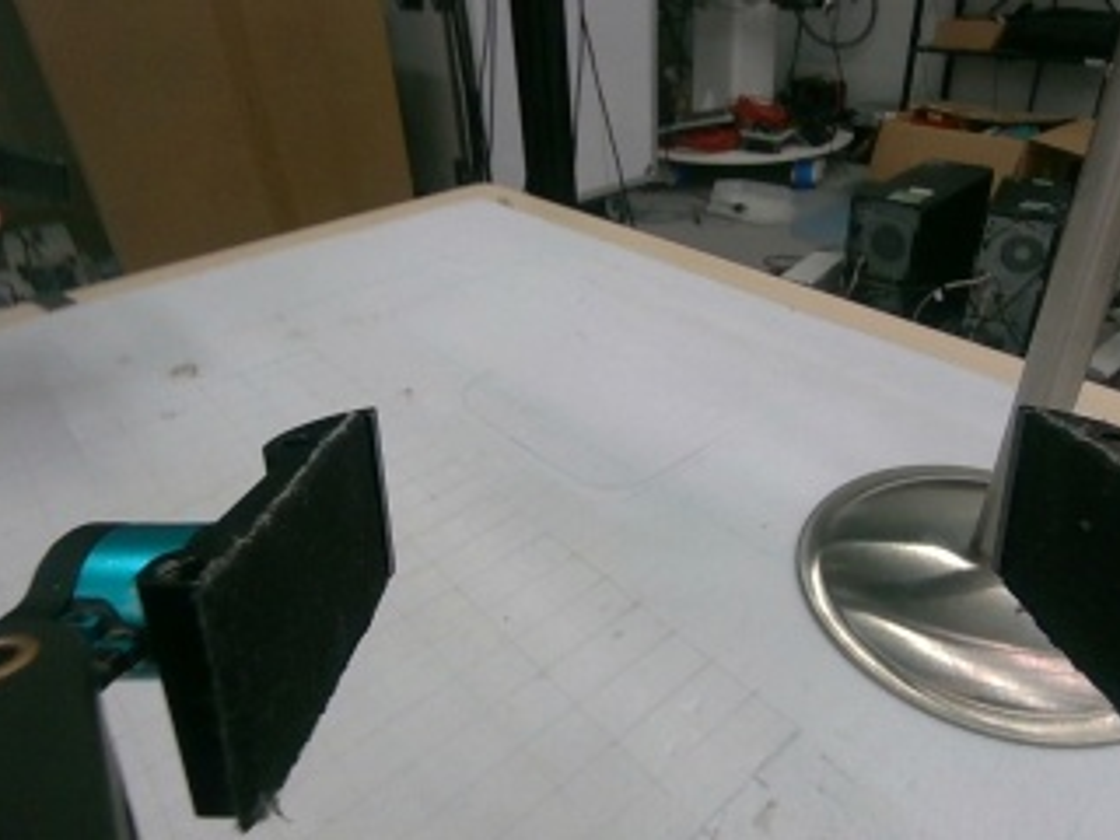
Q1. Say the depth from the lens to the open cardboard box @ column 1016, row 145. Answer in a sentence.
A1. The distance from the camera to the open cardboard box @ column 1016, row 145 is 230.8cm.

